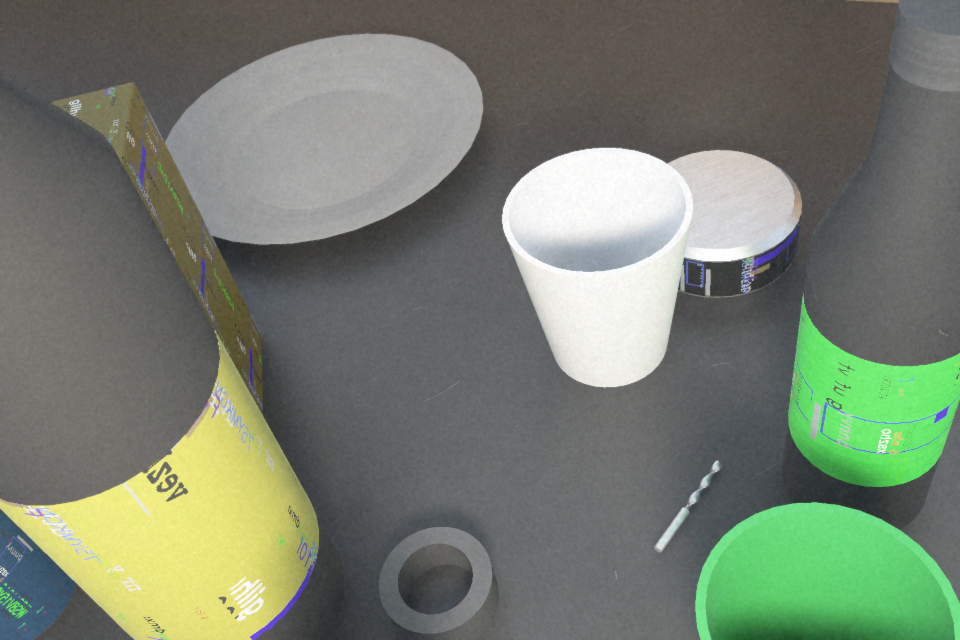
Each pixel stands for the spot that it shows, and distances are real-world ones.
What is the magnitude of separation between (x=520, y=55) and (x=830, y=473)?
15.93 inches

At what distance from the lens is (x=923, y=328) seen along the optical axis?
12.10 inches

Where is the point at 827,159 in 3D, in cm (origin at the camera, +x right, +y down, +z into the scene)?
(20.1, -9.3, 56.2)

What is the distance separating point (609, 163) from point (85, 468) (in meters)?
0.276

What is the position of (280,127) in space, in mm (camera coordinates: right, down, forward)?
(-137, -132, 666)

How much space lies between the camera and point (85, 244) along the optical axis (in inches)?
9.76

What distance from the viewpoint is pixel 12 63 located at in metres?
0.795

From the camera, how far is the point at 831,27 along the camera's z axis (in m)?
0.646

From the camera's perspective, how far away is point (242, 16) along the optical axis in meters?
0.785

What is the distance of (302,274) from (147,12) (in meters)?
0.381

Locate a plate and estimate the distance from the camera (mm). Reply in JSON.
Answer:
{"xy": [325, 137], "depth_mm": 650}

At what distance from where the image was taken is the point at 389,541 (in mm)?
442

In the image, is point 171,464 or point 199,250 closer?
point 171,464

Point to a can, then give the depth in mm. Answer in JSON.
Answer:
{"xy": [737, 223], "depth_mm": 491}

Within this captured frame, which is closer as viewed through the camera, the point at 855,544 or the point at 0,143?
the point at 0,143

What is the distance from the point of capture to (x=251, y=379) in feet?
1.629

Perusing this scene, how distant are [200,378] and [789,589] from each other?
0.211 meters

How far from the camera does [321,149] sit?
64.2 cm

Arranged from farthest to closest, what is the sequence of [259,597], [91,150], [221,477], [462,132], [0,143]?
[462,132]
[259,597]
[221,477]
[91,150]
[0,143]
